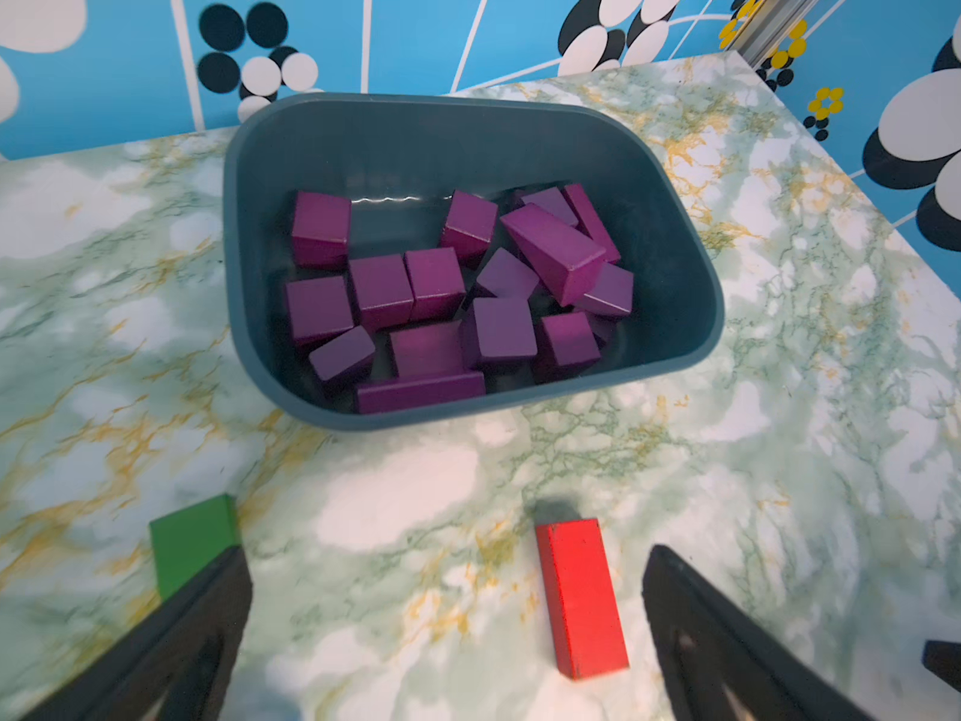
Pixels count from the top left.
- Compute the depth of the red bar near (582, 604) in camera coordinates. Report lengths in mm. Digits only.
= 191
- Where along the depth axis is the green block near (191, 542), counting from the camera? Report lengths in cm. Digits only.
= 16.4
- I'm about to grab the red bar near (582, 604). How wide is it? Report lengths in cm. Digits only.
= 3.3
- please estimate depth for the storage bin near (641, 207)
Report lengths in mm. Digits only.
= 261
